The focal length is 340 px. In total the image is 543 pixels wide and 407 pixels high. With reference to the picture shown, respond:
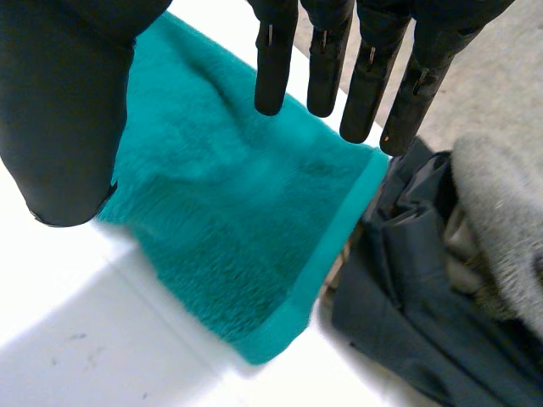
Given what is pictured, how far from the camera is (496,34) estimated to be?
48.4cm

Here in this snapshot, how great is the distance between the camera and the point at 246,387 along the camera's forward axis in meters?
0.180

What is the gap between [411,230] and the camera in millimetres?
199

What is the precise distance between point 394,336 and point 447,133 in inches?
18.67

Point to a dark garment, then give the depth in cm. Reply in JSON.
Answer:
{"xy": [407, 297], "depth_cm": 20.5}

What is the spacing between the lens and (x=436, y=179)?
0.282 metres

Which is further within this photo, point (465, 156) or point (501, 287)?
point (465, 156)

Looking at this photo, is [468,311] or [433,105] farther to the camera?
[433,105]

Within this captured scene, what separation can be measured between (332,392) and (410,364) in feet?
0.166

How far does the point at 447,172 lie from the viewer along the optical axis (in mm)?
286

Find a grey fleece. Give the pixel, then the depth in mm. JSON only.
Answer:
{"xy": [501, 204], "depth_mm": 196}

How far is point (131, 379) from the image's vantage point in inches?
6.01

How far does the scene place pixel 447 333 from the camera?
19.7cm

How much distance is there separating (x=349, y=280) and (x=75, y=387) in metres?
0.157

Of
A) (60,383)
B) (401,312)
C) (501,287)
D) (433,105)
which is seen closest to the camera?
(60,383)

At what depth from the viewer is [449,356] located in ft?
0.638

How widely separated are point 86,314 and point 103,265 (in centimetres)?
2.7

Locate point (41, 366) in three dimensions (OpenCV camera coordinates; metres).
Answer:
(-0.095, 0.069, 0.138)

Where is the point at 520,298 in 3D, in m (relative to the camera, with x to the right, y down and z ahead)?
(0.128, 0.050, 0.169)
